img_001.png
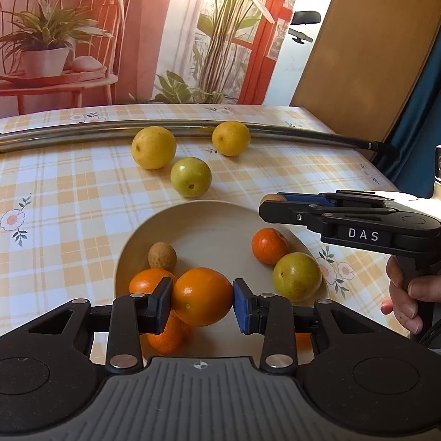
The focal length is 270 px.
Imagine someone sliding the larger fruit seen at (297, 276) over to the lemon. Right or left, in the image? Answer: left
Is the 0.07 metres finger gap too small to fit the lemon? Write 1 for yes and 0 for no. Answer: 0
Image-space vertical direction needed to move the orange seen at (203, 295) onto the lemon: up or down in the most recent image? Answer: up
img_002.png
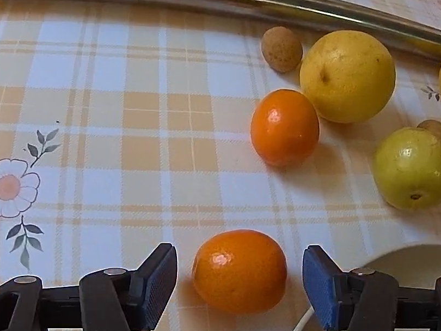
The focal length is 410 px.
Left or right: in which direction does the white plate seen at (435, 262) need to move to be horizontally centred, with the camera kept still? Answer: left
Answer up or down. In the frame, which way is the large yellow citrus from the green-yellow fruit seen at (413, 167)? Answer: up
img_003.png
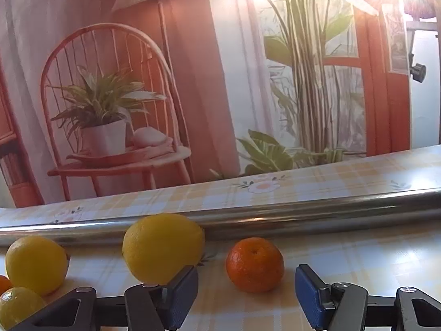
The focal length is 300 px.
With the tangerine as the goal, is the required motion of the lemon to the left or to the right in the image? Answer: right
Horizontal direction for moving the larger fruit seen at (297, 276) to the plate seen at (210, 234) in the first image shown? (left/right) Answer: left
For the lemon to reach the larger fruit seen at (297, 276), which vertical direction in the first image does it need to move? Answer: down
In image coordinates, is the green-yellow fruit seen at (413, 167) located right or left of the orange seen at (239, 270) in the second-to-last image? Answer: right
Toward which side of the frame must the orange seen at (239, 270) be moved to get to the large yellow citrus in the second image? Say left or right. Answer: right
